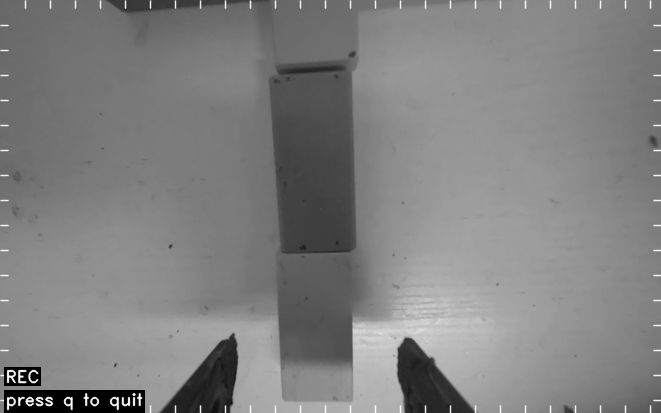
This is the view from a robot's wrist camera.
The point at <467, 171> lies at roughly 11.0 centimeters from the camera.
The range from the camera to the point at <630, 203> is 11.3 centimeters.
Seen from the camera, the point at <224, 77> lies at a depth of 10.3 centimeters.
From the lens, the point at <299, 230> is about 10.0 centimeters away.
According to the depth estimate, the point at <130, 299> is 11.8 centimeters from the camera.
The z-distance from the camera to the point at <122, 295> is 11.8 centimeters.
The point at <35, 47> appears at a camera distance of 10.1 centimeters.
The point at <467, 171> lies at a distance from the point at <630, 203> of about 6.7 centimeters.
